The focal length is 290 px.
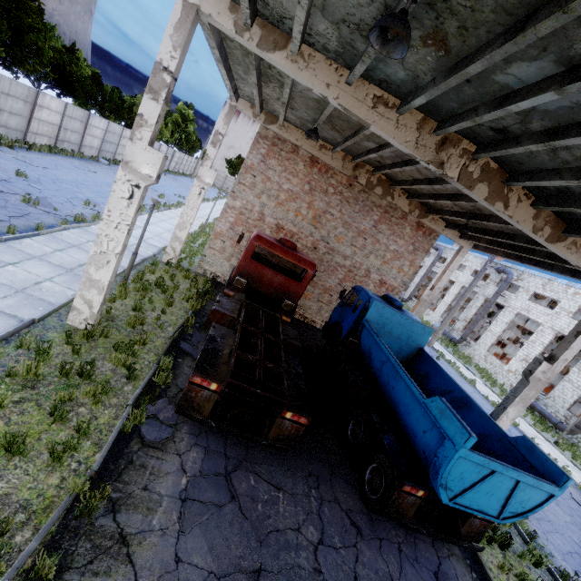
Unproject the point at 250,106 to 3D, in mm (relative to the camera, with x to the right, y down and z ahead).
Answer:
(-1697, -7722, 12203)

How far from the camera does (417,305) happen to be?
15875mm

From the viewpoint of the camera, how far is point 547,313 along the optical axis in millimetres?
27531

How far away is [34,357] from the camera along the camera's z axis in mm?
6008

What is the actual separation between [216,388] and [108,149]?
109ft

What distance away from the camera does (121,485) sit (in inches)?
190

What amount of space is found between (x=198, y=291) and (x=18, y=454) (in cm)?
799

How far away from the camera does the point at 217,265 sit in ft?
49.4

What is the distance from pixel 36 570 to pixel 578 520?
1778 cm

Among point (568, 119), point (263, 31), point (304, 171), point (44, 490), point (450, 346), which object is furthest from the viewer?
point (450, 346)

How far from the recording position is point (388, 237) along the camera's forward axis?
50.0 feet

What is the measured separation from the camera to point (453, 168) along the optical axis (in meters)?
6.87

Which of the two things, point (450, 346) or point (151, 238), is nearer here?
point (151, 238)

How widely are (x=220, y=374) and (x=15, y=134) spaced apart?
23.9m

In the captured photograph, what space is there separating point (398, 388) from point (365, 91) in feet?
23.5

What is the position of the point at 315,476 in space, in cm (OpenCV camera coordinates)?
(60, 450, 704)

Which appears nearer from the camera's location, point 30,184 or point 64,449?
point 64,449

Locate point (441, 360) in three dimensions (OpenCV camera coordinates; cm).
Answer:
(1288, 599, 2475)

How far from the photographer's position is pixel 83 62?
2689cm

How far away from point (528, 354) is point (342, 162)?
2741cm

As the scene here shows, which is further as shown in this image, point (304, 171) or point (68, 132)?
point (68, 132)

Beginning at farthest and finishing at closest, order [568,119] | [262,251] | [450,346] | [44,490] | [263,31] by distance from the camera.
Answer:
1. [450,346]
2. [262,251]
3. [263,31]
4. [568,119]
5. [44,490]

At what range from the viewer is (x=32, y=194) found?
13.4m
